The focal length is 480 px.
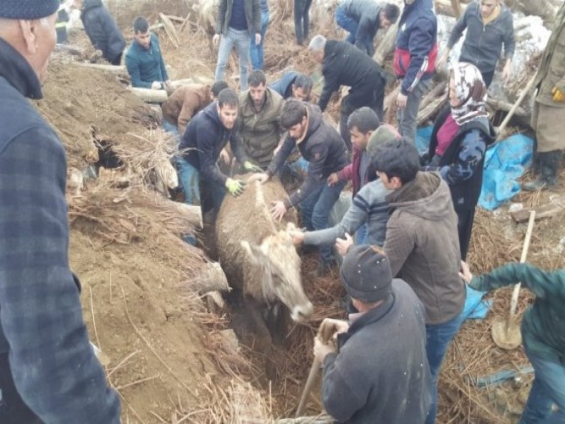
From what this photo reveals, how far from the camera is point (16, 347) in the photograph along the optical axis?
4.67ft

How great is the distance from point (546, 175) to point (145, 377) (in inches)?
236

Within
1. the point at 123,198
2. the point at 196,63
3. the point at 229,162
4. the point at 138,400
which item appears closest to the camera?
the point at 138,400

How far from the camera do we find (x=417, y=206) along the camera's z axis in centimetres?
343

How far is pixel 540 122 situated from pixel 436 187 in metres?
3.83

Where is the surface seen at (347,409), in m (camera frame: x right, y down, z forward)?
(0.36, 1.10, 2.68)

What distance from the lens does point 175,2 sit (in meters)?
13.8

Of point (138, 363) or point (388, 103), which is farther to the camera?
point (388, 103)

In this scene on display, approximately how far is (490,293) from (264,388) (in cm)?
296

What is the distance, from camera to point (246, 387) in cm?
340

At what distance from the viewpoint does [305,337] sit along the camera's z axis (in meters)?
5.19

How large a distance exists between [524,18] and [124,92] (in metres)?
6.50

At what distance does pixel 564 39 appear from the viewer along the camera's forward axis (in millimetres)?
5897

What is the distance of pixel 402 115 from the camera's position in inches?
285

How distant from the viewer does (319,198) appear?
236 inches

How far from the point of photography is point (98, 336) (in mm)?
3163

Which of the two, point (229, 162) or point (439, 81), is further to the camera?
point (439, 81)

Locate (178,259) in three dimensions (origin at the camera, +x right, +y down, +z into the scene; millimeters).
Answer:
(-943, 425, 4350)

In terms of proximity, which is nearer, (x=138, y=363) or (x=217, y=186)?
(x=138, y=363)

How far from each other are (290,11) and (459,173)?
9565 millimetres

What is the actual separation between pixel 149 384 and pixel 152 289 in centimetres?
88

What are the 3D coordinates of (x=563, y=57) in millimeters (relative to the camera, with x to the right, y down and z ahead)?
(3500, -1924, 5971)

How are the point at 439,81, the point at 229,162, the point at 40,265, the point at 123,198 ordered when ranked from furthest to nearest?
the point at 439,81 > the point at 229,162 > the point at 123,198 > the point at 40,265
